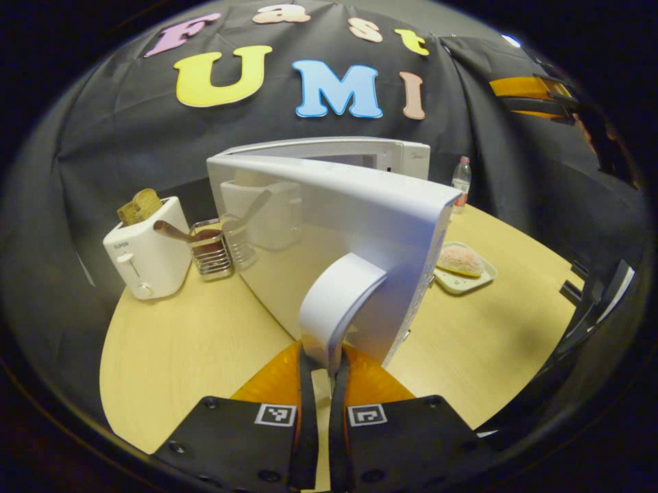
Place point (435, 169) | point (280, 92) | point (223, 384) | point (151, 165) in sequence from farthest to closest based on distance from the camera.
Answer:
point (435, 169), point (280, 92), point (151, 165), point (223, 384)

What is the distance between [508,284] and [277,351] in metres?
0.499

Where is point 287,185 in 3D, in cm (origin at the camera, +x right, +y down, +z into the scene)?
(-2.6, -4.4, 13.2)

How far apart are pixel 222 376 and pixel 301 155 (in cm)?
42.0

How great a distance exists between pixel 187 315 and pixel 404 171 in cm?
53.9

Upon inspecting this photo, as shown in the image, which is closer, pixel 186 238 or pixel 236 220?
pixel 236 220

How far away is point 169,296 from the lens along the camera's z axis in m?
0.363

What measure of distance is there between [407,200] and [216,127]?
731mm

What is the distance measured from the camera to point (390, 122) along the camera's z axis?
2.602 ft

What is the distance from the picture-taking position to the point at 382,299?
0.348 feet

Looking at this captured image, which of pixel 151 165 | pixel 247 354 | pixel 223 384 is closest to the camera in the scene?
pixel 223 384

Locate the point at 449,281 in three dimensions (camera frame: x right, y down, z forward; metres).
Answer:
(0.249, 0.079, 0.395)

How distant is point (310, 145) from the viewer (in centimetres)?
34.7

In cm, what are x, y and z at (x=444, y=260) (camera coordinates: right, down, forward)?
(24.3, 3.2, 41.5)

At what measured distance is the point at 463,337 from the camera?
0.273 meters

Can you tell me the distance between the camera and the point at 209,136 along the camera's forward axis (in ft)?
1.771

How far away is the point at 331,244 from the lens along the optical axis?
4.80 inches

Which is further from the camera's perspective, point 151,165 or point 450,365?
point 151,165

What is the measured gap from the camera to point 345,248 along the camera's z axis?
11.4cm

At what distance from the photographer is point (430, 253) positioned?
0.082m

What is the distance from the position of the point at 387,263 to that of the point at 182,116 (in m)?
0.772

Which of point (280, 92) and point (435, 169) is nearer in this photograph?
point (280, 92)

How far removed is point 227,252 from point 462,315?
468mm
